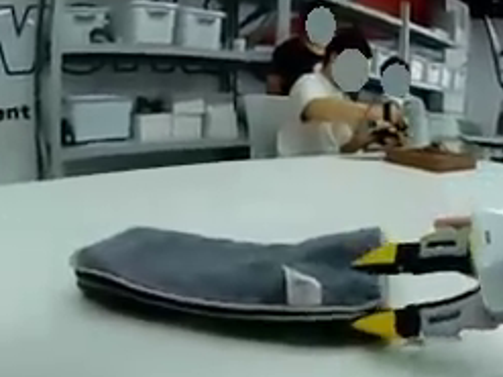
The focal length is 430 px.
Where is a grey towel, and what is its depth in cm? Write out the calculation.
Position in the image: (180, 272)
Opposite edges: (76, 274), (365, 274)
Apparent size = 365 − 76 = 289 px
Physical size ≈ 29.8 cm
Depth = focal length × physical size / apparent size = 430 × 29.8 / 289 = 44.3 cm
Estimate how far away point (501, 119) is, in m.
2.202
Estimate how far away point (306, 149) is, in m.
1.963
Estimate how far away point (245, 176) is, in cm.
119.9
